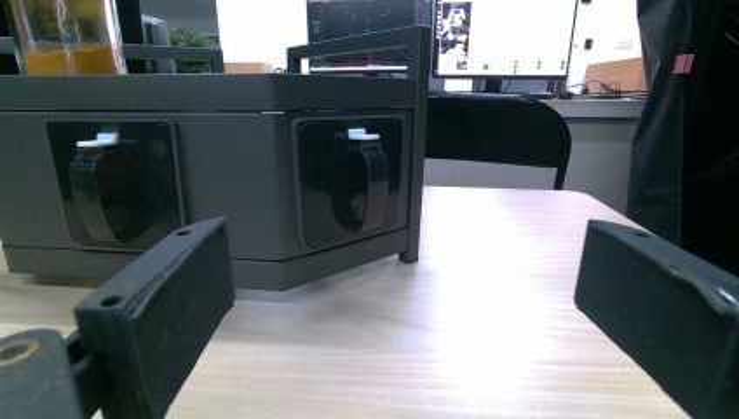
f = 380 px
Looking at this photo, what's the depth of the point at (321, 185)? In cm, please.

The point at (321, 185) sits about 19.1 cm away.

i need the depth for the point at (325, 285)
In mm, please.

The depth is 232 mm.

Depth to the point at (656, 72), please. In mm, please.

The camera is 1139 mm from the point at (656, 72).

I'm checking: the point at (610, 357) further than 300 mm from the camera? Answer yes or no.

No.

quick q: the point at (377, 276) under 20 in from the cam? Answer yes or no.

Yes.

